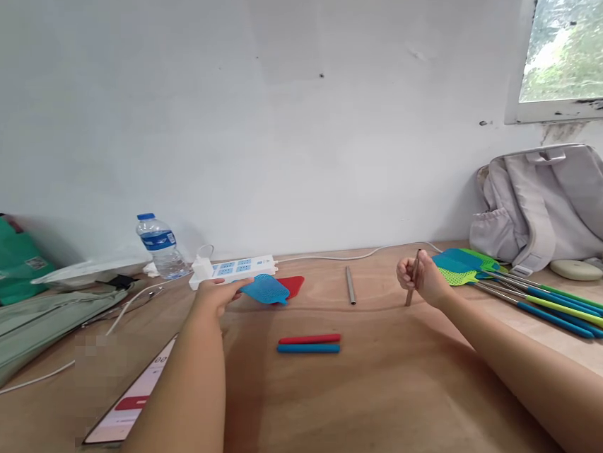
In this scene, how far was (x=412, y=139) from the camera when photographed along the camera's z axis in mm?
550

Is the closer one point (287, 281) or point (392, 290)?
point (392, 290)

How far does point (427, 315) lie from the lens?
0.358m

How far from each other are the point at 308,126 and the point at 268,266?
1.584 feet

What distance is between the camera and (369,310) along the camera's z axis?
40.9 cm

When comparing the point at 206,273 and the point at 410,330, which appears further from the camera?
the point at 206,273

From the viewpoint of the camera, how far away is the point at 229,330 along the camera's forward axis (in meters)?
0.434

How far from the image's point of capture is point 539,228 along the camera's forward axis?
0.403 meters

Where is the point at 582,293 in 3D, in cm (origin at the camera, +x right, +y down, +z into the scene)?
(52.6, 16.8, 33.8)

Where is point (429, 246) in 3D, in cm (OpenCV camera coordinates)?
(37.2, 7.8, 60.3)

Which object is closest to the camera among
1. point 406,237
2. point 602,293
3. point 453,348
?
point 453,348

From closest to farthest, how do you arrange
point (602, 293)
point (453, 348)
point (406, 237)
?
point (453, 348) < point (602, 293) < point (406, 237)

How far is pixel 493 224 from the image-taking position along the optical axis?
0.462 metres

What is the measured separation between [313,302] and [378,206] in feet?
1.236

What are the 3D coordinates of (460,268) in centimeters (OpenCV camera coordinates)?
(36.4, 12.9, 46.2)

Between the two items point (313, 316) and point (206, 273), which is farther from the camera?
point (206, 273)

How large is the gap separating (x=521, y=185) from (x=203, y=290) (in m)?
0.736

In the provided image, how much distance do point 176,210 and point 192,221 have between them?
60 millimetres

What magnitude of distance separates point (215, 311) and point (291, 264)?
308 millimetres

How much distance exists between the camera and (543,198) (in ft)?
1.447

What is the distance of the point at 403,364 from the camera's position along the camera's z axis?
284mm

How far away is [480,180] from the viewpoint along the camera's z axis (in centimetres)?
55.7

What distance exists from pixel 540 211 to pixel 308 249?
1.951 feet
